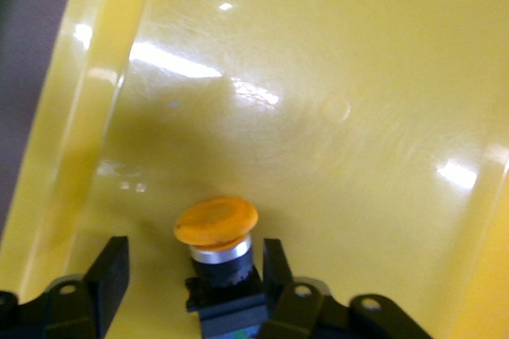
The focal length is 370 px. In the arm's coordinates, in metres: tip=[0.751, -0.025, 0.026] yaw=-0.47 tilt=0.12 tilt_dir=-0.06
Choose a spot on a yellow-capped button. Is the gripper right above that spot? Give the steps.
Yellow-capped button: pixel (214, 224)
Where the gripper would land: (198, 257)
Gap right in the image: about 0.008 m
Gap up in the image: about 0.016 m
Image right, in the arm's axes = (cos(yaw), sin(yaw)) = (cos(-0.47), sin(-0.47)) = (0.892, -0.453)
Image up, in the arm's axes = (-sin(yaw), cos(yaw)) = (0.453, 0.892)
Move = gap right * image right + gap up * image up = 0.008 * (0.892, -0.453) + 0.016 * (0.453, 0.892) = (0.014, 0.011) m
Target = tip + move = (0.751, -0.025) + (0.014, 0.011) = (0.765, -0.014) m
Distance to move = sqrt(0.014^2 + 0.011^2) = 0.018 m
Lined up (within 0.02 m)? 0.018 < 0.02, so yes
